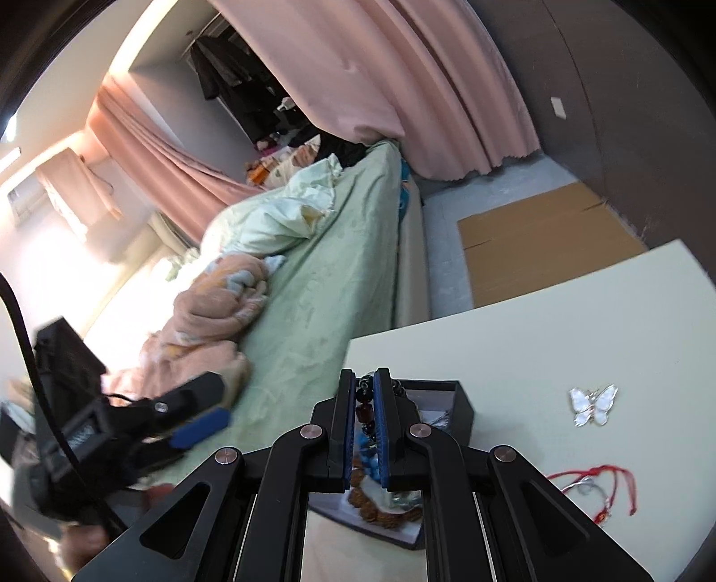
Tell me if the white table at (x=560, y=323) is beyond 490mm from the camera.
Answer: nope
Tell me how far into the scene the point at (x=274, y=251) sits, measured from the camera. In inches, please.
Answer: Depth: 28.7in.
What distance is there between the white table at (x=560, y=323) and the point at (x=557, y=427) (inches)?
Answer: About 3.8in.
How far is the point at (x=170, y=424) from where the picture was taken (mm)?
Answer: Roughly 104mm from the viewpoint.
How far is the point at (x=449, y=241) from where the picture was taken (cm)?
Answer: I'd estimate 113.1cm.
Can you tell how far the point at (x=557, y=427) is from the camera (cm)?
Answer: About 15.1cm from the camera.
